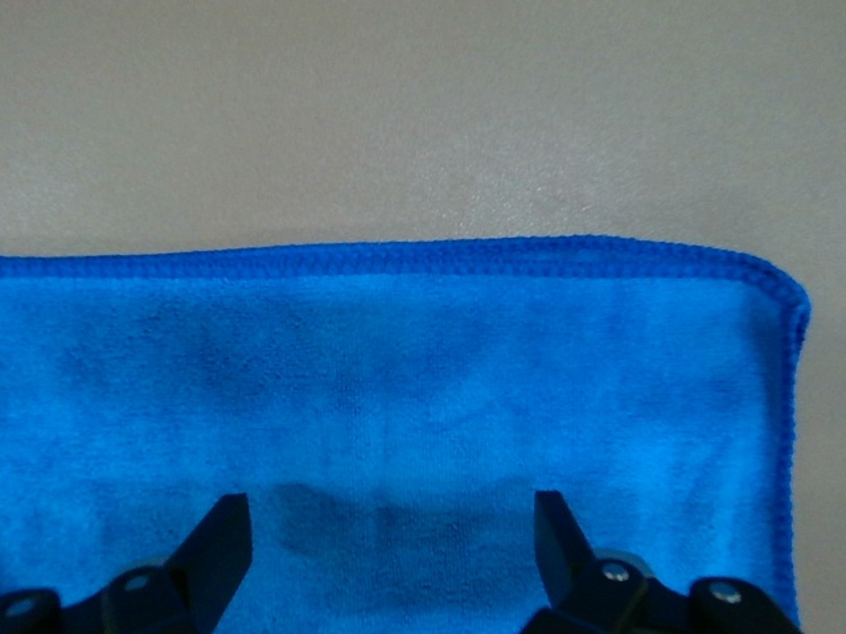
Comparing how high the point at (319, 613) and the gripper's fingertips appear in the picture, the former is lower.
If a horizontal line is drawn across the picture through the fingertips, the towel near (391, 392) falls above it.
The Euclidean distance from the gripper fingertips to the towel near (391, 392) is 3.9 cm.
